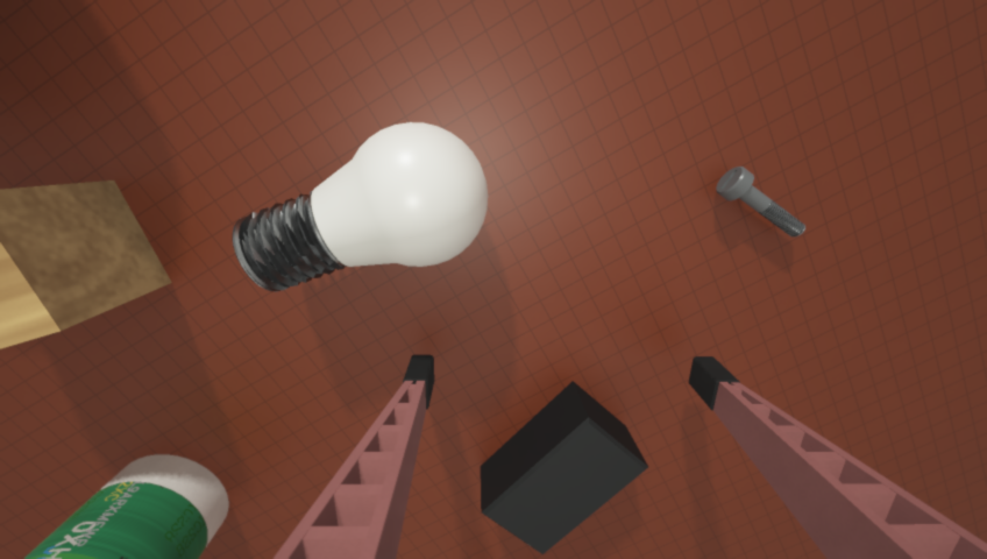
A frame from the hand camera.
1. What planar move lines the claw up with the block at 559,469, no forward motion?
left 0.2 cm and down 3.3 cm
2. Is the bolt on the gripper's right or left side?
right
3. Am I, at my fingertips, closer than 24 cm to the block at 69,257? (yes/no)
yes
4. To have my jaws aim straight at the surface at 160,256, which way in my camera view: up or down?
up
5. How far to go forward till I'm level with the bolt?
0.7 cm
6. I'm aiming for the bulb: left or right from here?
left
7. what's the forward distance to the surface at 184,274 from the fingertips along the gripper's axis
0.9 cm
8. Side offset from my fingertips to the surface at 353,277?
left 8.0 cm
